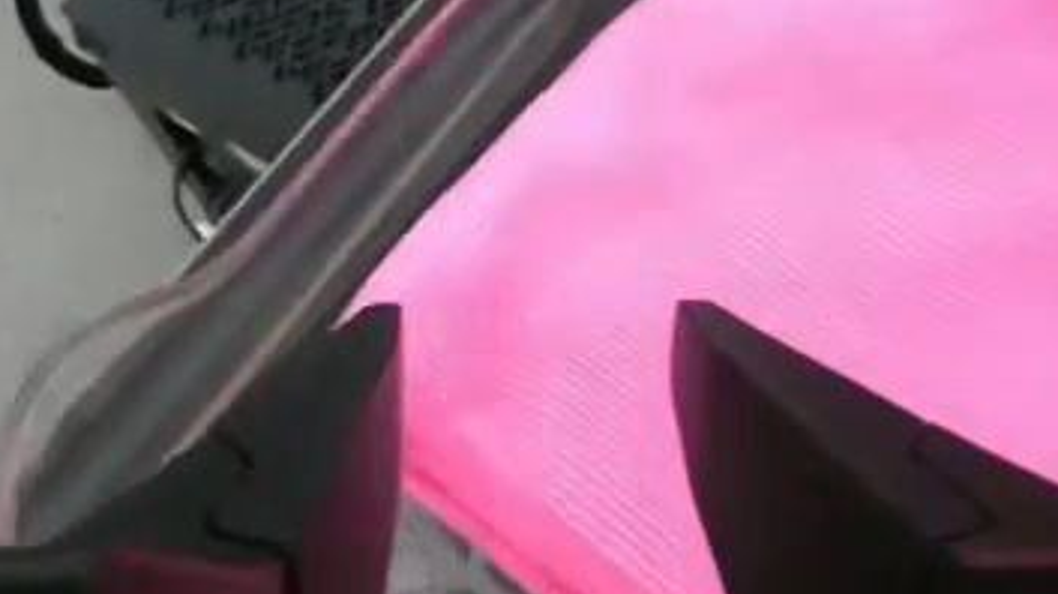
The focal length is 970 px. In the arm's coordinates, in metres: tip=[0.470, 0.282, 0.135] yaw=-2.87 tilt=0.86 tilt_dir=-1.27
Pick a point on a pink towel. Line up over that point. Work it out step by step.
Pink towel: pixel (909, 139)
Where the gripper would land: (529, 478)
Error right in the image ≈ 0.073 m
Error up in the image ≈ 0.058 m
Image right, in the arm's axes = (cos(yaw), sin(yaw)) = (cos(-2.87), sin(-2.87)) = (-0.963, -0.268)
Image up, in the arm's axes = (-sin(yaw), cos(yaw)) = (0.268, -0.963)
Move = error right * image right + error up * image up = 0.073 * (-0.963, -0.268) + 0.058 * (0.268, -0.963) = (-0.055, -0.075) m
New position = tip + move = (0.470, 0.282) + (-0.055, -0.075) = (0.415, 0.207) m
Distance to move = sqrt((-0.055)^2 + (-0.075)^2) = 0.093 m
Already lined up (within 0.02 m)? 0.093 >= 0.02, so no
